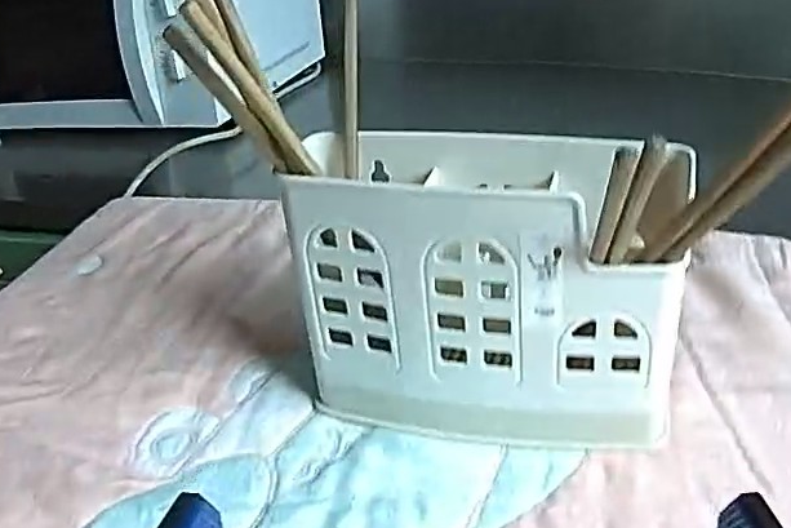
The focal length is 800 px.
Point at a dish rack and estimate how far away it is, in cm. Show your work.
Location: (454, 297)
Edge pixels: (298, 283), (681, 294)
Size in pixels = √((681 − 298)² + (294 − 283)²) = 383 px
Physical size ≈ 18.8 cm
Depth = focal length × physical size ÷ size in pixels = 800 × 18.8 ÷ 383 = 39.3 cm
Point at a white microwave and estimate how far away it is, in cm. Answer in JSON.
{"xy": [61, 29], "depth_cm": 86.4}
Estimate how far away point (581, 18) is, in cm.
105.1
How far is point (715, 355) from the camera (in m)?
0.47
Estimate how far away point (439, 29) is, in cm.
110.7
